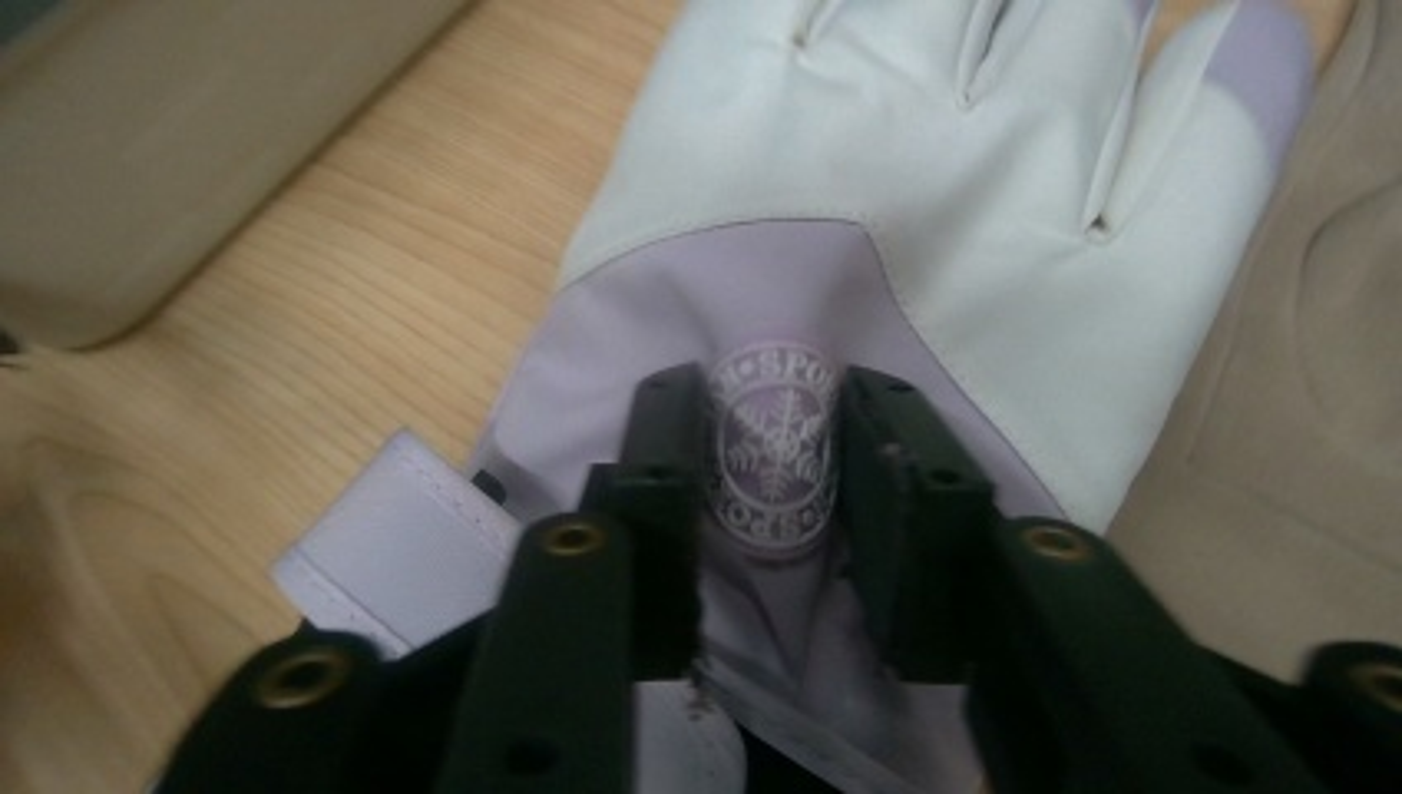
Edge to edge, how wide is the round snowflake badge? about 1.7 cm
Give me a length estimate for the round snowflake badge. about 3.2 cm
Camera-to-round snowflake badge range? about 10.2 cm
